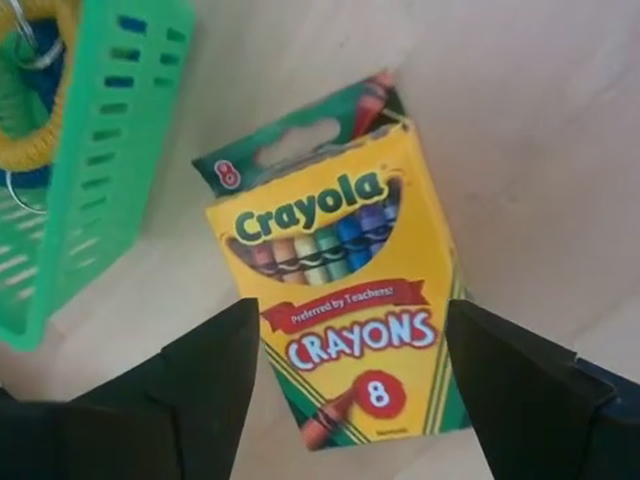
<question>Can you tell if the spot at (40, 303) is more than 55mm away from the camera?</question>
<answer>Yes.</answer>
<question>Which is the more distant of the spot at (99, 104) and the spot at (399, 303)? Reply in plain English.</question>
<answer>Between the spot at (99, 104) and the spot at (399, 303), the more distant from the lens is the spot at (399, 303).</answer>
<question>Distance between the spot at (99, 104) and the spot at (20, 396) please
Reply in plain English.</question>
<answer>The segment joining the spot at (99, 104) and the spot at (20, 396) has a length of 184mm.</answer>
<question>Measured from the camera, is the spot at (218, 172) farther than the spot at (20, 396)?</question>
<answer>No.</answer>
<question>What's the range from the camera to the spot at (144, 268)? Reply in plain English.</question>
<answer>The distance from the camera to the spot at (144, 268) is 170mm.</answer>
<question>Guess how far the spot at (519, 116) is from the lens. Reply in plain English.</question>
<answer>The depth of the spot at (519, 116) is 122mm.</answer>
